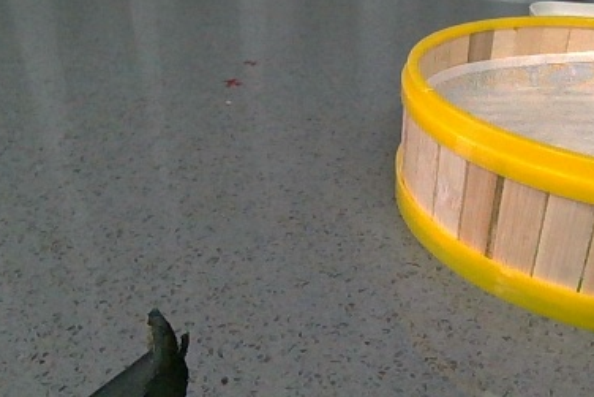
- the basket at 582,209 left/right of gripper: Right
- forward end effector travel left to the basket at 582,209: 11.0 cm
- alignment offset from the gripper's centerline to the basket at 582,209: Right: 5.7 cm and down: 3.0 cm
